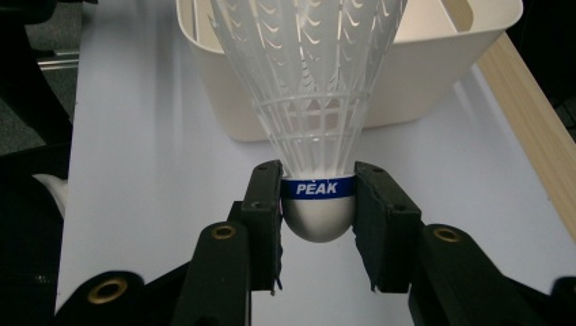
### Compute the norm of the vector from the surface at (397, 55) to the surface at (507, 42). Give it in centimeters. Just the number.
37.1

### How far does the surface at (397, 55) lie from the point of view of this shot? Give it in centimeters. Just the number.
21.7

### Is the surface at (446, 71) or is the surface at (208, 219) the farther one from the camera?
surface at (208, 219)

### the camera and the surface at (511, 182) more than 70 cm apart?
no

